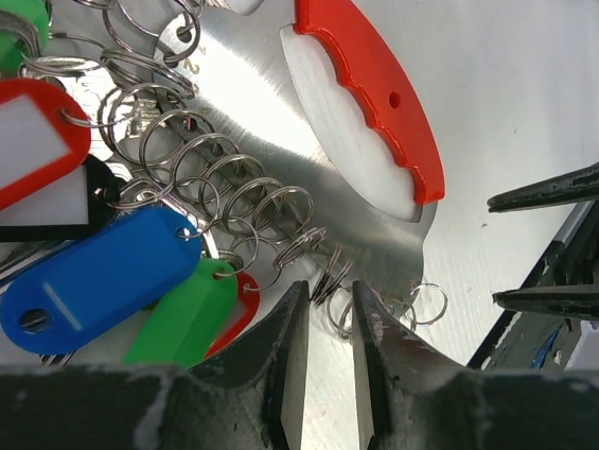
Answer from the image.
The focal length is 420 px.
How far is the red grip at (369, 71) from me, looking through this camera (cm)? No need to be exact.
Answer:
16 cm.
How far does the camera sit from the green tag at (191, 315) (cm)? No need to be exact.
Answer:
11 cm.
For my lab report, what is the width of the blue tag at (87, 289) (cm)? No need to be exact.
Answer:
2 cm.
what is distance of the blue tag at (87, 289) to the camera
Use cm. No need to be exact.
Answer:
10 cm.
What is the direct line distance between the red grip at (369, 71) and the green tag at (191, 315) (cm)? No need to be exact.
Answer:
11 cm.
